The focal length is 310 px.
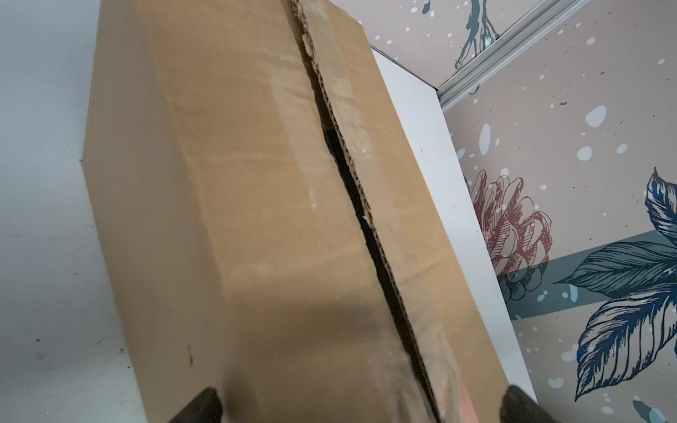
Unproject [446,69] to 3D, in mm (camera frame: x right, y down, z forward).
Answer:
(252, -305, 706)

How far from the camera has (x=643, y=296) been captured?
1.450ft

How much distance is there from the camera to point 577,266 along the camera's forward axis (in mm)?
514

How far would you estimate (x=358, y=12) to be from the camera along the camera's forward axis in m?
0.560

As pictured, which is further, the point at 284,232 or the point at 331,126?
the point at 331,126

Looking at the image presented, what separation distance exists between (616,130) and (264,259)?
64.3cm

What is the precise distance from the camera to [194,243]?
0.322 ft

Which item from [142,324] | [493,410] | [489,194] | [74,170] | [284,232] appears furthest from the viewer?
[489,194]

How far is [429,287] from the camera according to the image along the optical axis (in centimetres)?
14.1

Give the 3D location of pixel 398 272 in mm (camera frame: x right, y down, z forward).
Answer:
(26, 24, 129)

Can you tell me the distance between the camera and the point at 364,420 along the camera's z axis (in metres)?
0.097

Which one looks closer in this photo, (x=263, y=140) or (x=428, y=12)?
(x=263, y=140)

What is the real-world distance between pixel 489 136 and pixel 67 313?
2.380 feet

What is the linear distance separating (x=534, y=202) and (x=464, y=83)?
31.4 cm

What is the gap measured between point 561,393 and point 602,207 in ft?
1.046

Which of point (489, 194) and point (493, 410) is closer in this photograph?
point (493, 410)

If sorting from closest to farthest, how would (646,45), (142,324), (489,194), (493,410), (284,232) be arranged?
(284,232) < (493,410) < (142,324) < (646,45) < (489,194)

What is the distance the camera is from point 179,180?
100mm

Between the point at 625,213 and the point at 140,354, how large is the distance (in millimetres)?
653

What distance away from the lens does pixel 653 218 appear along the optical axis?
441 mm

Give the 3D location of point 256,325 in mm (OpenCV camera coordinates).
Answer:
(-23, 31, 89)

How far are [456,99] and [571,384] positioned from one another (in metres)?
0.608

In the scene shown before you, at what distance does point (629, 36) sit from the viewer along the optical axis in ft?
1.603
